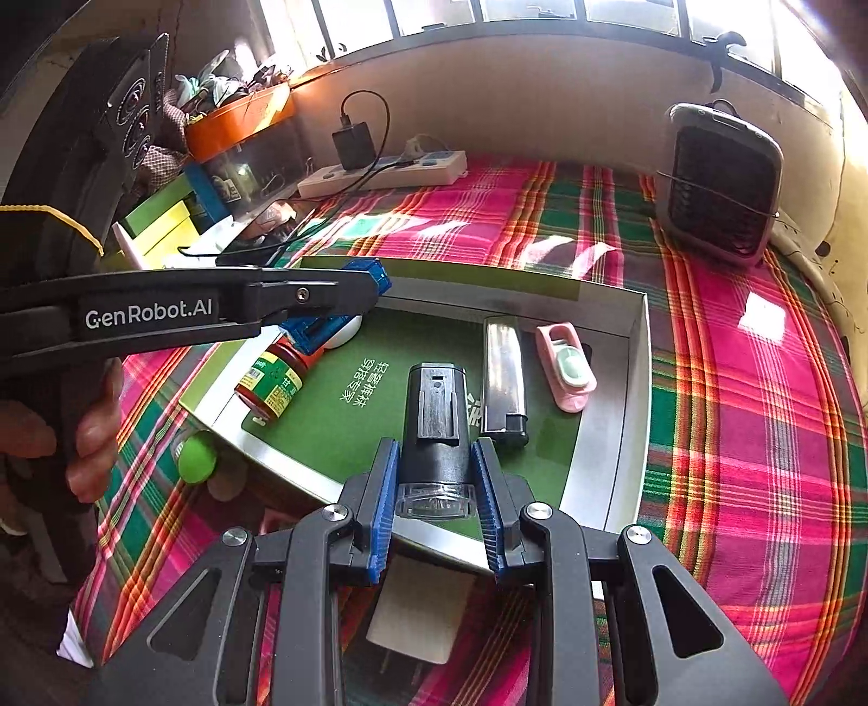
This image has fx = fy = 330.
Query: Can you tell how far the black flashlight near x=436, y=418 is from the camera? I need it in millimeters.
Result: 120mm
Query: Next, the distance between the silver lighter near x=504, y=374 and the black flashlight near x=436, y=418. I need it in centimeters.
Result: 5.7cm
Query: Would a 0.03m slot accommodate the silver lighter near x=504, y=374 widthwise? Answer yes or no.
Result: yes
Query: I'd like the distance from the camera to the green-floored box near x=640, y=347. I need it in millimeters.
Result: 143mm
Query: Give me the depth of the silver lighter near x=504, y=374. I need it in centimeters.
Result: 16.3cm
